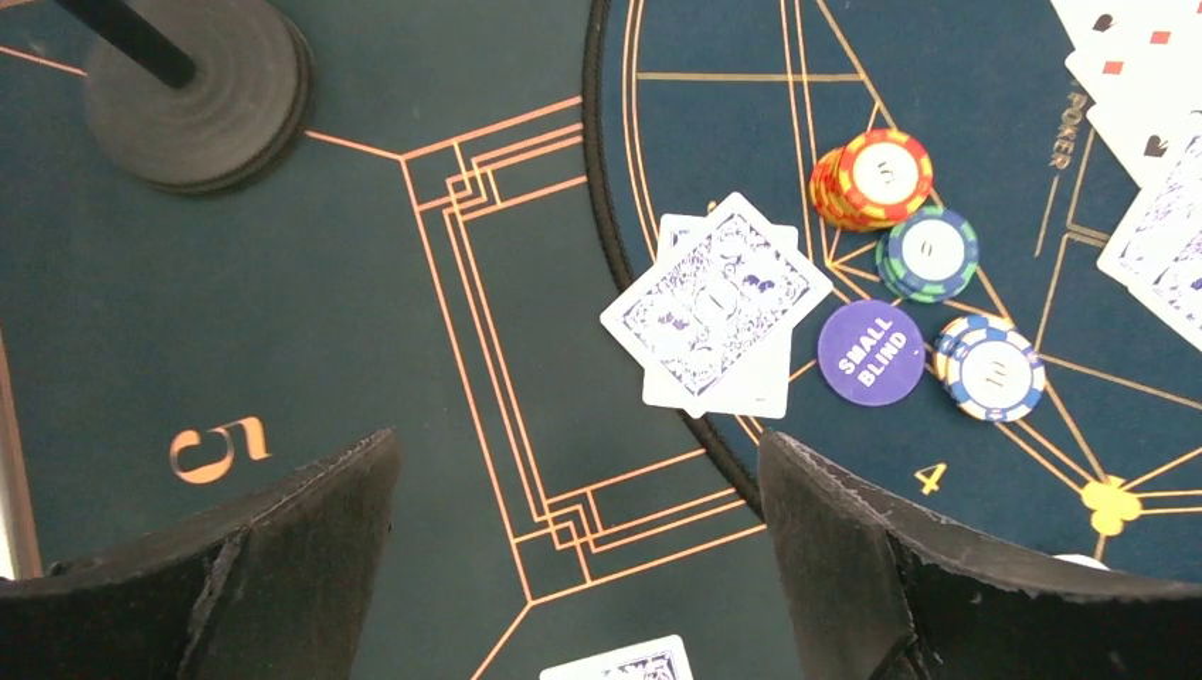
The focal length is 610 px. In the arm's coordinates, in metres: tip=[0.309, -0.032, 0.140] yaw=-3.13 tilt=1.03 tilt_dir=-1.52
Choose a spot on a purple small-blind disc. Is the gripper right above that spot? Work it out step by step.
Purple small-blind disc: at (869, 352)
Spot straight below the gripper: (607, 453)
Gap right in the image ~ 0.117 m
Gap up in the image ~ 0.044 m
Image right, in the arm's axes = (cos(yaw), sin(yaw)) = (cos(-3.13), sin(-3.13)) = (-1.000, -0.012)
Image up, in the arm's axes = (-sin(yaw), cos(yaw)) = (0.012, -1.000)
Move = gap right * image right + gap up * image up = 0.117 * (-1.000, -0.012) + 0.044 * (0.012, -1.000) = (-0.116, -0.045) m
New position = tip + move = (0.309, -0.032) + (-0.116, -0.045) = (0.193, -0.077) m
Length of the move = sqrt((-0.116)**2 + (-0.045)**2) = 0.124 m
Lined up (within 0.02 m)? 0.124 >= 0.02, so no
